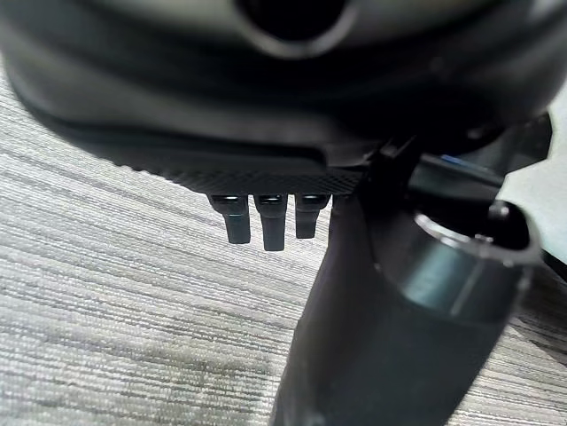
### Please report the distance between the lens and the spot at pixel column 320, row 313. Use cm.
About 7.8 centimetres.

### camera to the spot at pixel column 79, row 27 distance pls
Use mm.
About 64 millimetres.

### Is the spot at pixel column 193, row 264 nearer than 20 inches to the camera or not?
Yes.

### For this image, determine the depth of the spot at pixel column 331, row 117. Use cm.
About 5.4 centimetres.

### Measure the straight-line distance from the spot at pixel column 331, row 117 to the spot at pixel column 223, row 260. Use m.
About 0.283 metres.

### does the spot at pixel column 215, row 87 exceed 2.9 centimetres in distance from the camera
Yes.

